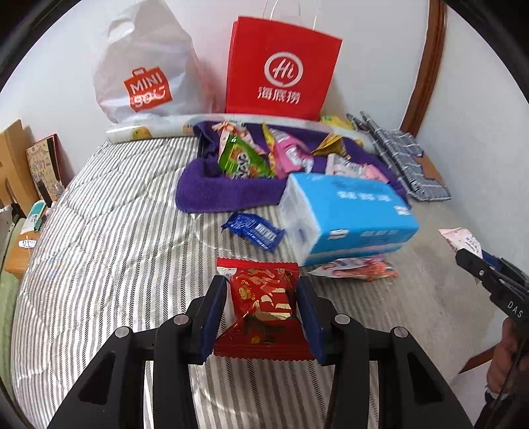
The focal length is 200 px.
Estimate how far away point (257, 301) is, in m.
0.11
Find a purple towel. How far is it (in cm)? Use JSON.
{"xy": [204, 189], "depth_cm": 21.0}
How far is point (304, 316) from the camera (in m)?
0.09
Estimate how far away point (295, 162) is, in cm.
21.7
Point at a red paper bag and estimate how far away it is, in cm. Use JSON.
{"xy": [280, 64], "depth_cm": 32.1}
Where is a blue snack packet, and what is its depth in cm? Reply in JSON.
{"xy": [250, 227], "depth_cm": 19.6}
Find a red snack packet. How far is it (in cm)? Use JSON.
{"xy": [267, 329], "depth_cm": 10.0}
